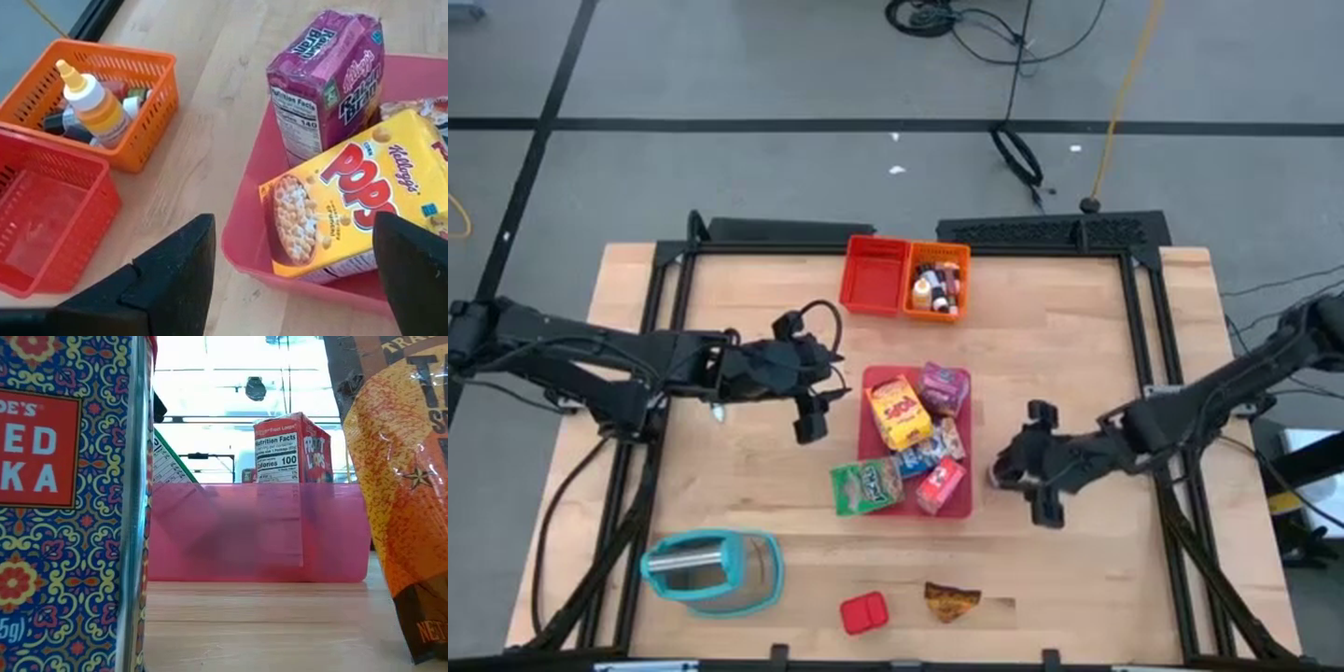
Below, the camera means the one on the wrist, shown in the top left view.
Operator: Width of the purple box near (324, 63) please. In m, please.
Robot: My estimate is 0.080 m.
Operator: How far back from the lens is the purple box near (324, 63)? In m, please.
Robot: About 0.230 m.
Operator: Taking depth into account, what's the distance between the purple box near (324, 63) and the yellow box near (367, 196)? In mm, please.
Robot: Somewhere around 83 mm.
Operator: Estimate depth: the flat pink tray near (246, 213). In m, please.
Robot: Somewhere near 0.273 m.
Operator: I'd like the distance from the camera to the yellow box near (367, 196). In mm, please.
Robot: The depth is 233 mm.
